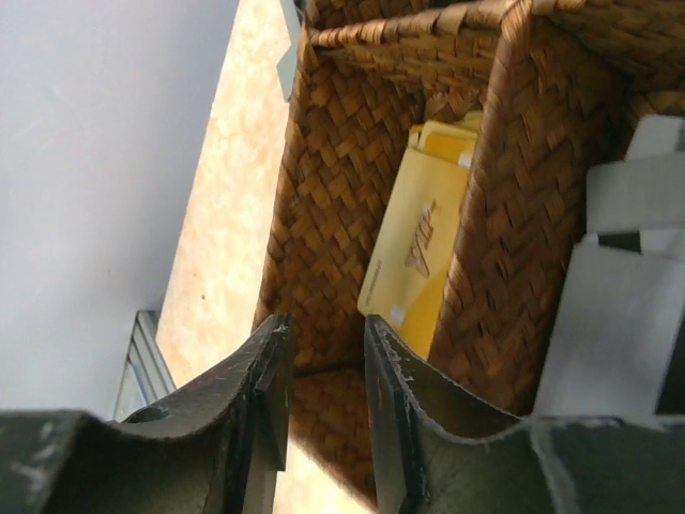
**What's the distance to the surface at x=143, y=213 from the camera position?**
around 507 millimetres

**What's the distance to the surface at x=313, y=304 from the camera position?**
around 218 millimetres

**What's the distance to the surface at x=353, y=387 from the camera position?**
around 222 millimetres

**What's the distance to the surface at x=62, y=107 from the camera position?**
around 414 millimetres

